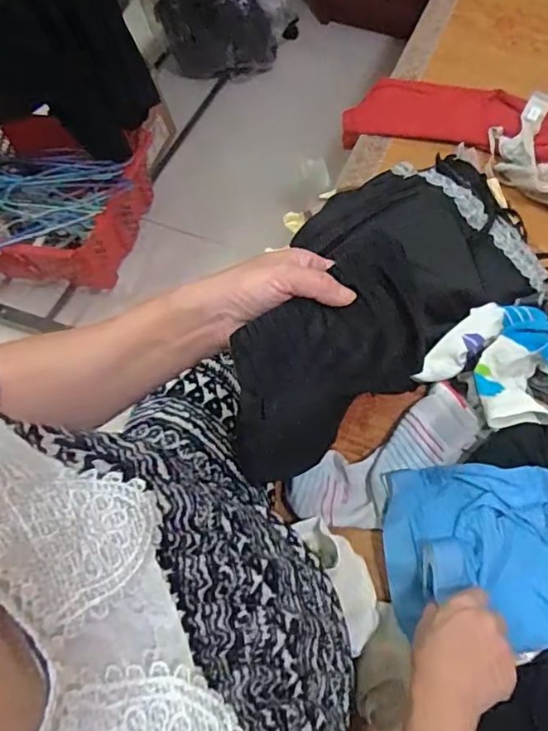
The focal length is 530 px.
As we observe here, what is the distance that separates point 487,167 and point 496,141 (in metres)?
0.048

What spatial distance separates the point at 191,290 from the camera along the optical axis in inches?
15.82

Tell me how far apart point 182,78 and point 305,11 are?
444mm

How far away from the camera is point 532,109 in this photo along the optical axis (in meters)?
0.775

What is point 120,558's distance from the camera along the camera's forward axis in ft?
0.880

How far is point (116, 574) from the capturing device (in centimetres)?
26.2

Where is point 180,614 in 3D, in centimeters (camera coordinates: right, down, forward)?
(-3.9, 11.5, 28.0)

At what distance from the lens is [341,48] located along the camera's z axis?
1.645 metres

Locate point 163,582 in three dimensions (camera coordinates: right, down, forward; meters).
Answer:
(-0.048, 0.100, 0.282)

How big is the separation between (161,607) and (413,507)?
0.393 meters

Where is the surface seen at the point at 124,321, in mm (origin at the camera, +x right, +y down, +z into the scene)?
(-105, -38, 423)

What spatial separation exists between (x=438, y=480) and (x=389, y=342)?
216 mm

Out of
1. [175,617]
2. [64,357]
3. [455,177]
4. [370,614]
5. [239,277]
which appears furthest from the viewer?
[455,177]

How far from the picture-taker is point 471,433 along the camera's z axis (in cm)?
61.5

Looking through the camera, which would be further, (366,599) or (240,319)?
(366,599)

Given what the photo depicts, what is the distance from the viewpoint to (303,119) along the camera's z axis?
1939mm

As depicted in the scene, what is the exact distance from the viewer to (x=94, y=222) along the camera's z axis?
1.141 metres

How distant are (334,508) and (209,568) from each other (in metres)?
0.324

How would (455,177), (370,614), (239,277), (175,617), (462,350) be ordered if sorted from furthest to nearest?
(455,177) → (462,350) → (370,614) → (239,277) → (175,617)

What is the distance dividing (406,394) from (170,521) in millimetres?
432

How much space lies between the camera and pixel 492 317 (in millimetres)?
627

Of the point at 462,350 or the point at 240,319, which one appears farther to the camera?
the point at 462,350
